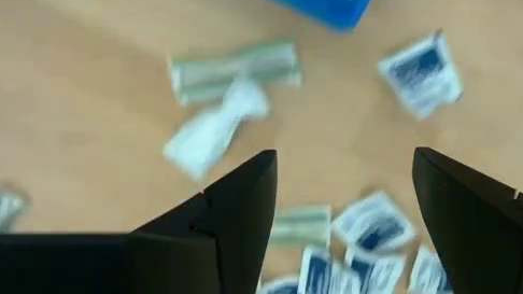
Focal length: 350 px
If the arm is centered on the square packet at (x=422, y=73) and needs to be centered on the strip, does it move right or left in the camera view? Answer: left
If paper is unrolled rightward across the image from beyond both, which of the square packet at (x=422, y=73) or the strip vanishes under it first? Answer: the strip
